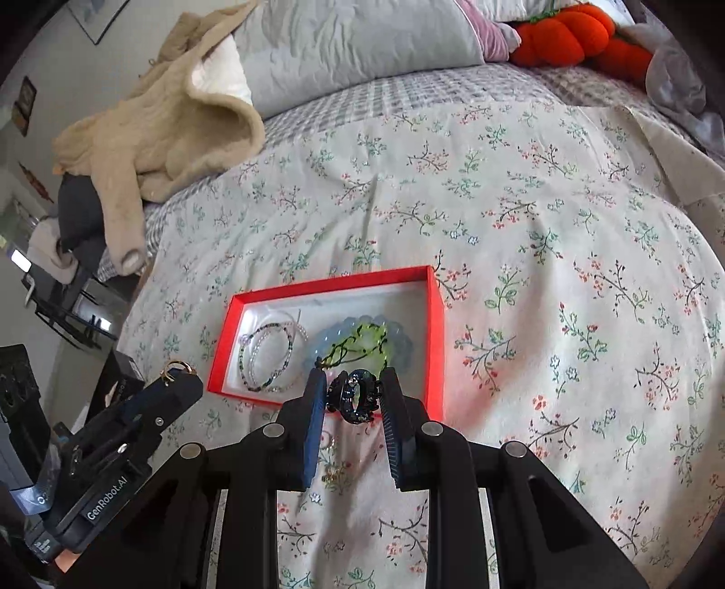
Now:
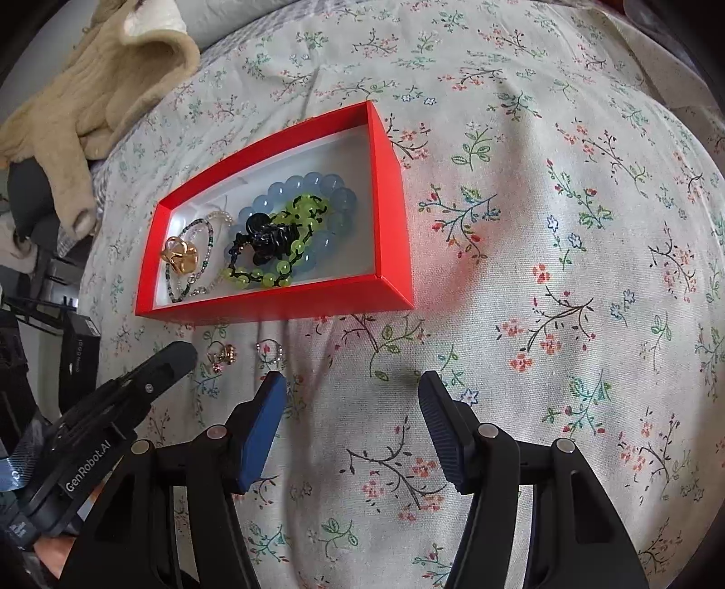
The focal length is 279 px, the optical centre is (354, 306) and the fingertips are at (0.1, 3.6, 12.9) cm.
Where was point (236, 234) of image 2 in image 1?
[315, 356]
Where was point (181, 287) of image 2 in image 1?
[256, 380]
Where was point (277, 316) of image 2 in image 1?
[334, 417]
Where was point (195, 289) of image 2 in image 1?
[272, 387]
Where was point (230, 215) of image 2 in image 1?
[306, 331]
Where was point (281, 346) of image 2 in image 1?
[334, 437]
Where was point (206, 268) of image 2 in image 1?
[283, 372]
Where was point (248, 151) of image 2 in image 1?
[325, 281]
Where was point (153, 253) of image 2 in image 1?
[228, 341]
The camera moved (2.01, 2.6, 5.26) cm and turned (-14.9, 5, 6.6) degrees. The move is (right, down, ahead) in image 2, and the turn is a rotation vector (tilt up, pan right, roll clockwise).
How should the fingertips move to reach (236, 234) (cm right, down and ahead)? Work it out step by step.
In image 1: (315, 356)
Lens distortion: too large to triangulate
Depth ≈ 13.6 cm
Right of the camera ≈ -6.3 cm
Down from the camera ≈ -3.8 cm
From the fingertips = (right, down, depth) - fingertips = (-6.3, -3.8, 13.6) - (0.1, 3.6, 12.9) = (-6.4, -7.4, 0.7) cm
If I closed now, would that point be between the fingertips? no
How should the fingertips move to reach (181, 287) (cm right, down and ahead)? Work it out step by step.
In image 1: (256, 380)
Lens distortion: too large to triangulate
Depth ≈ 15.6 cm
Right of the camera ≈ -11.3 cm
Down from the camera ≈ -1.3 cm
From the fingertips = (right, down, depth) - fingertips = (-11.3, -1.3, 15.6) - (0.1, 3.6, 12.9) = (-11.4, -4.9, 2.7) cm
If I closed now, would that point be between the fingertips? no
